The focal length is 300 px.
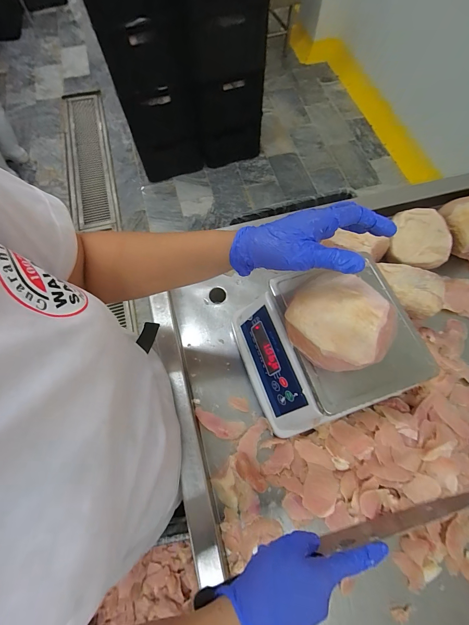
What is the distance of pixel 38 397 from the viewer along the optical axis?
18.0 cm

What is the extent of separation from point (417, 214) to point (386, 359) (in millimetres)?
343

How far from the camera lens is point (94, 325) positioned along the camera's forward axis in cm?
23.8

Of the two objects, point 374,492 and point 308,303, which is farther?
point 374,492

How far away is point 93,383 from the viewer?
0.221 m

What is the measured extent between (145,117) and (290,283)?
1546mm

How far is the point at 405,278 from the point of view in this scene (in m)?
0.523

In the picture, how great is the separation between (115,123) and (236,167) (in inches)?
36.85

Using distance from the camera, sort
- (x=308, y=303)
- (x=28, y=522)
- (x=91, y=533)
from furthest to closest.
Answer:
1. (x=308, y=303)
2. (x=91, y=533)
3. (x=28, y=522)

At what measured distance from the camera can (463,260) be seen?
634 millimetres

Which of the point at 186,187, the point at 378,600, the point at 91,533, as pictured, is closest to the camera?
the point at 91,533

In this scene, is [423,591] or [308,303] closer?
[308,303]

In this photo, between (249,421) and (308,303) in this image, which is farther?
(249,421)

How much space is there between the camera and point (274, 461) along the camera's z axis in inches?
18.77

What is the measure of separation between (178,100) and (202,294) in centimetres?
135.9

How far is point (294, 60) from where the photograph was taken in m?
2.248

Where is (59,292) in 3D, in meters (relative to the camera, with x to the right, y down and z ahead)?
(-0.130, -0.014, 0.219)

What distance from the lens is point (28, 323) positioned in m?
0.191

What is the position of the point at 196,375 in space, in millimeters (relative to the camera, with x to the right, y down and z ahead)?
(-70, 115, 536)

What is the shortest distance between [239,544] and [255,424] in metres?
0.168

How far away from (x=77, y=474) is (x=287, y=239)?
263 mm

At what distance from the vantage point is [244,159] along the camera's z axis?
181.3cm

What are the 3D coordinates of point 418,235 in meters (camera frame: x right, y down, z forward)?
(0.359, -0.150, 0.575)
